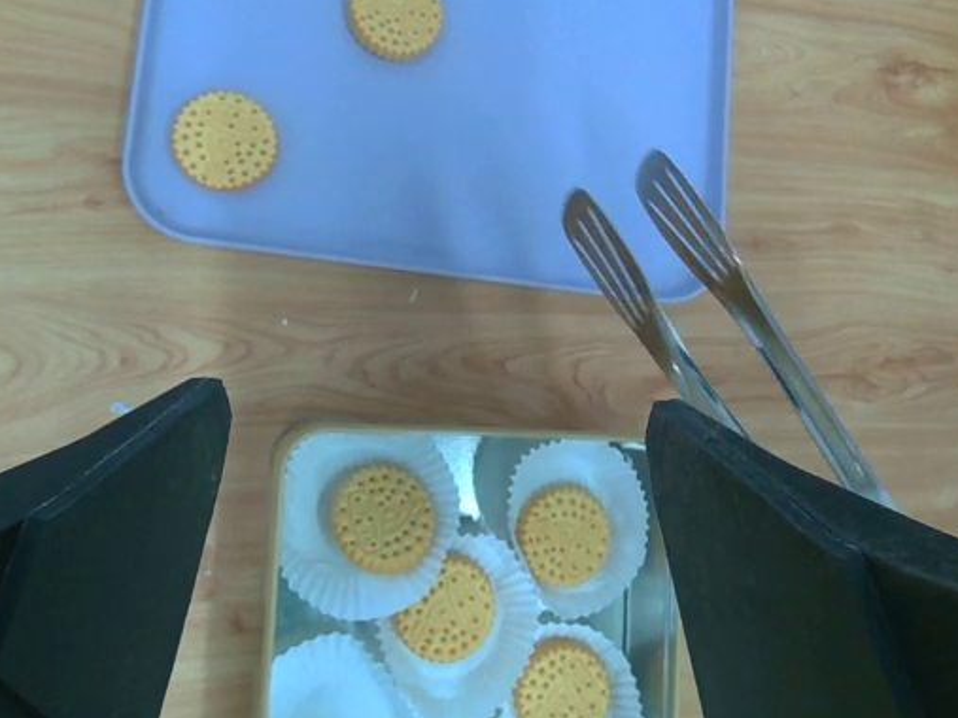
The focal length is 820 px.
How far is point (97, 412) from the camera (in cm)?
36.5
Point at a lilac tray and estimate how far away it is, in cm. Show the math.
Pixel: (443, 146)
Endpoints: (142, 23), (729, 99)
Size in the image = √((729 − 142)² + (99 − 23)²) = 592 px
Physical size ≈ 31.3 cm
Distance = focal length × physical size ÷ size in the image = 820 × 31.3 ÷ 592 = 43.4 cm
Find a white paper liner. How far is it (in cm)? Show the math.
Pixel: (354, 594)
Endpoints: (369, 435), (369, 618)
Size in the image = 618 − 435 = 183 px
Physical size ≈ 7.9 cm
Distance = focal length × physical size ÷ size in the image = 820 × 7.9 ÷ 183 = 35.4 cm
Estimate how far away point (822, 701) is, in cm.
8.0
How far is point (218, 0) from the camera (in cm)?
39.4
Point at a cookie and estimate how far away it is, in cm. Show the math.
Pixel: (392, 4)
Endpoints: (348, 12), (443, 12)
Size in the image = 443 − 348 = 95 px
Physical size ≈ 4.8 cm
Distance = focal length × physical size ÷ size in the image = 820 × 4.8 ÷ 95 = 41.4 cm
